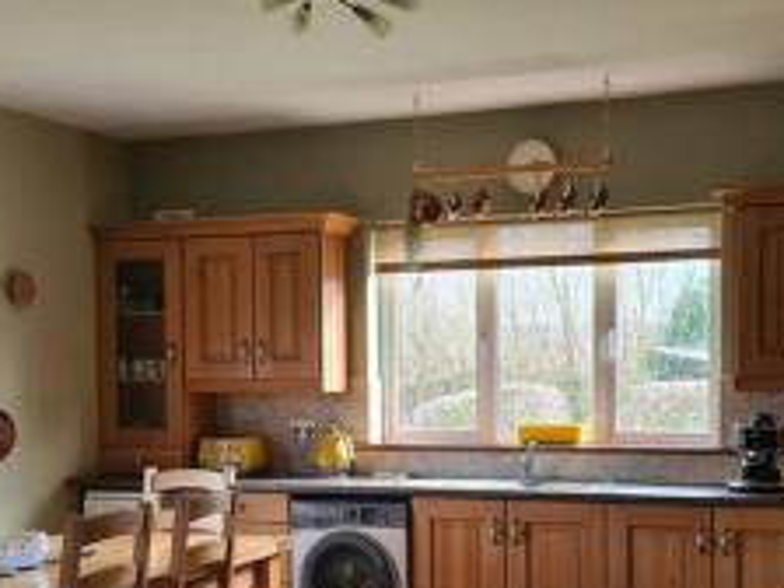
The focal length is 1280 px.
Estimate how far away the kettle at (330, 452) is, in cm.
614.1
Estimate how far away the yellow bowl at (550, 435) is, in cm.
580.9
